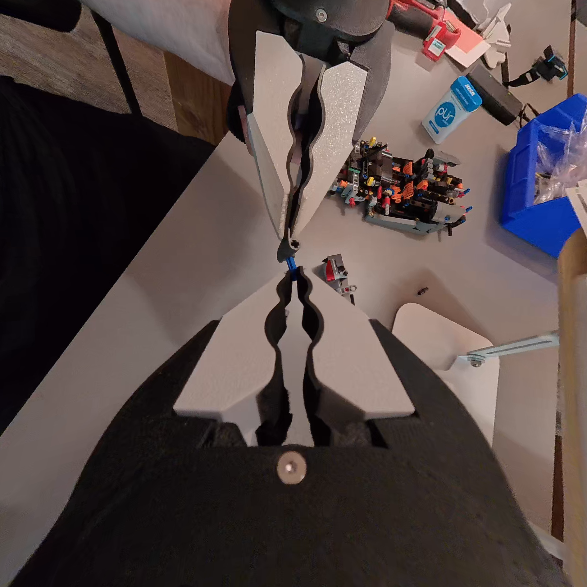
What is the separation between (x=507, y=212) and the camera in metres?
0.412

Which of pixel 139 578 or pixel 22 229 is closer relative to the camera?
pixel 139 578

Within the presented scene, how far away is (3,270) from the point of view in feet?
0.596

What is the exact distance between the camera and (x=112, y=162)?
1.077 feet

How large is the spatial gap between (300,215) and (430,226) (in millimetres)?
284

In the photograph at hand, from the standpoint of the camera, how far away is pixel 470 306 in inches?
14.18

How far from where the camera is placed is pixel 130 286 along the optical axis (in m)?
0.252

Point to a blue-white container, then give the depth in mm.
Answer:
(451, 110), 388 mm

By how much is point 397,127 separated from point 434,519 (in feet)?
1.672

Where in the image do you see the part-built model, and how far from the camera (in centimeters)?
(402, 190), 35.4 centimeters

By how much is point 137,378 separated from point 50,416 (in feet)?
0.223

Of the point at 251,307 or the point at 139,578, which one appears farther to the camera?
the point at 251,307

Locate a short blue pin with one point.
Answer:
(291, 266)

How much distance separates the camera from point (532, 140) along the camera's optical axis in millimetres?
418

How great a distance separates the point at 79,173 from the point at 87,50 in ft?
4.718

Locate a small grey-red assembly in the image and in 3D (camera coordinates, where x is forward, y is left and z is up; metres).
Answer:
[335,268], at (0.279, -0.047, 0.028)

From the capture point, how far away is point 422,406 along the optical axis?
6.5cm

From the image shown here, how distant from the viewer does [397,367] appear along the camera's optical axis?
0.075 m

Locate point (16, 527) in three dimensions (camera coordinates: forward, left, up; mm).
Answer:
(189, 210, -177)

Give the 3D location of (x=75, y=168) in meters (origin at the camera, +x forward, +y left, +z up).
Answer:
(0.298, 0.257, 0.148)

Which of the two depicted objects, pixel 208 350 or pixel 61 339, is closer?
pixel 208 350

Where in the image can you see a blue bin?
[538,197]
